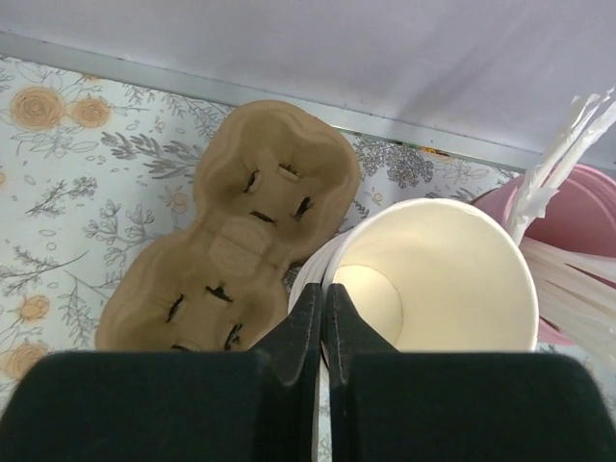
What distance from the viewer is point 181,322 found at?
0.301 m

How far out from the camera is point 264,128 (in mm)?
307

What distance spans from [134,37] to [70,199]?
14.1 cm

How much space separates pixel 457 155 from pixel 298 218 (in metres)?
0.186

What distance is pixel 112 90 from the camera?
0.366 meters

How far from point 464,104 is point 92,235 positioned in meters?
0.336

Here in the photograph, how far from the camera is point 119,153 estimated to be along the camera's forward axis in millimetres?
356

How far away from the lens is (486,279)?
0.178 meters

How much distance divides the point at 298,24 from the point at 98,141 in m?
0.192

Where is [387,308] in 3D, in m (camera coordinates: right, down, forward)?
(0.042, 0.041, 0.216)

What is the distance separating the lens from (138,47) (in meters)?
0.358

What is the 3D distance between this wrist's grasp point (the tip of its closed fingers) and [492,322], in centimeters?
8.1

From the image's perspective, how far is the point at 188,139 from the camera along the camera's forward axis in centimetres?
36.6

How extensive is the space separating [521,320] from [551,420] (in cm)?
15.5

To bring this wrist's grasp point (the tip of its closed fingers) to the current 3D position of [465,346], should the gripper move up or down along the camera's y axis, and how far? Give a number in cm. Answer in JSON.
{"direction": "down", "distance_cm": 3.2}

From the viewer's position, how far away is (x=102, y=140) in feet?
1.168

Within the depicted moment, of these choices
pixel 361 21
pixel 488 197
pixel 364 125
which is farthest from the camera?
pixel 364 125

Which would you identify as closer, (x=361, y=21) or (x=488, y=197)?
(x=488, y=197)

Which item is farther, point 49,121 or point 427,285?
point 49,121

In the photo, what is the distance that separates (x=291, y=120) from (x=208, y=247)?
10.8cm

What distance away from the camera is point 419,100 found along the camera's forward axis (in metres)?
0.373

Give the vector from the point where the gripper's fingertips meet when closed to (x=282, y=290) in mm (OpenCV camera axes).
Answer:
(-24, 20, 137)

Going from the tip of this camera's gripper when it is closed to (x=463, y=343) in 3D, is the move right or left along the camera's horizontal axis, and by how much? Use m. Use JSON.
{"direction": "right", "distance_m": 0.064}

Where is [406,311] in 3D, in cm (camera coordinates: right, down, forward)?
(5.2, 4.2, 21.4)

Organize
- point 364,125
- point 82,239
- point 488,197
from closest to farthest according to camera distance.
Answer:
point 488,197 → point 82,239 → point 364,125

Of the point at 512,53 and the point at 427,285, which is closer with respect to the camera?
the point at 427,285

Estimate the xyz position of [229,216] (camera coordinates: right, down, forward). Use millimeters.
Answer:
(-54, -10, 291)
